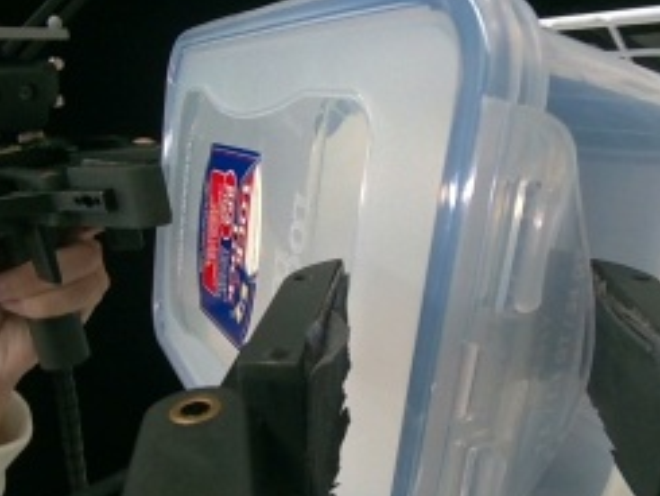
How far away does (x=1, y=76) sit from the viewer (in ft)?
0.923

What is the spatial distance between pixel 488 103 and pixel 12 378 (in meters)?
0.335

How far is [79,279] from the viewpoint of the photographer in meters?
0.300

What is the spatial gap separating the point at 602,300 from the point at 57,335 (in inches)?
11.17

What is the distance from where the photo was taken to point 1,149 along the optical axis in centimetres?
28.9

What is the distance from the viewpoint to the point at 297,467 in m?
0.071

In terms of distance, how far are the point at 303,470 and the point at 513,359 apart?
3.8 centimetres

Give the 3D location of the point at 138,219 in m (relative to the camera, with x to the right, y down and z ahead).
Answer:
(-0.071, -0.010, 0.234)

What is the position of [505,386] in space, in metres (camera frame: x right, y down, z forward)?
(0.028, 0.022, 0.089)

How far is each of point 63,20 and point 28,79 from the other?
2.949 feet

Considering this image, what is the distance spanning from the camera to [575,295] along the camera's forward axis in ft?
0.309

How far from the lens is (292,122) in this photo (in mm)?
163

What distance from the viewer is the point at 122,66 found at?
1.153 metres

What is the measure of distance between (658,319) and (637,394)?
0.011 m

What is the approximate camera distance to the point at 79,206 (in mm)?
240

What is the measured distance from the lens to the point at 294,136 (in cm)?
16.1

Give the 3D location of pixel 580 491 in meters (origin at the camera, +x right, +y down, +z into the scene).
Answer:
(0.061, 0.060, 0.133)
